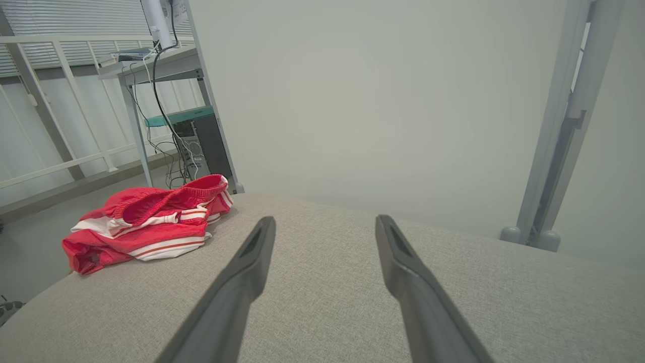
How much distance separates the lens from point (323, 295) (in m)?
0.28

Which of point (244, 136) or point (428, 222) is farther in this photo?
point (244, 136)

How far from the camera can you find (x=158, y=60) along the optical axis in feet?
3.19

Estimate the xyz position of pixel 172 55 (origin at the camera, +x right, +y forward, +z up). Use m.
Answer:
(-0.570, 0.925, 0.558)

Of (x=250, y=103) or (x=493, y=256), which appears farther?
(x=250, y=103)

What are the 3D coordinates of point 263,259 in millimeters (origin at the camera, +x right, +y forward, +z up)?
(-20, 86, -20)

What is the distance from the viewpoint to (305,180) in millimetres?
874

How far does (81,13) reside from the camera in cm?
165.9

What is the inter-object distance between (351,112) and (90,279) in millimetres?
656

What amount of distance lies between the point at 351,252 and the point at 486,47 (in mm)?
490

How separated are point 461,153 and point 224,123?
0.82 metres

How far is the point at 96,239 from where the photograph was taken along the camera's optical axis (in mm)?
396

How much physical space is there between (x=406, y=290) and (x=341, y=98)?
2.238 ft

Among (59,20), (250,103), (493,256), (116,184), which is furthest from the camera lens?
(116,184)

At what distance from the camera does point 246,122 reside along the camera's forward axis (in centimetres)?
90.7

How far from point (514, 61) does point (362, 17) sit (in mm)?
340

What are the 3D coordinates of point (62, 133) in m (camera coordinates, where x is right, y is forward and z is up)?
(-1.952, 1.780, 0.510)

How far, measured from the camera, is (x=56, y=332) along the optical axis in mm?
299

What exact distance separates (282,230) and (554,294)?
0.36m

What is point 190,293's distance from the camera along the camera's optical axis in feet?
1.04

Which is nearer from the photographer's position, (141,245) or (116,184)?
(141,245)

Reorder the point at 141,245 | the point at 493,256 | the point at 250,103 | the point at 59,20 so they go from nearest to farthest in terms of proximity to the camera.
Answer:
the point at 493,256
the point at 141,245
the point at 250,103
the point at 59,20

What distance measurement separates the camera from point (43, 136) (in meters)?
1.71
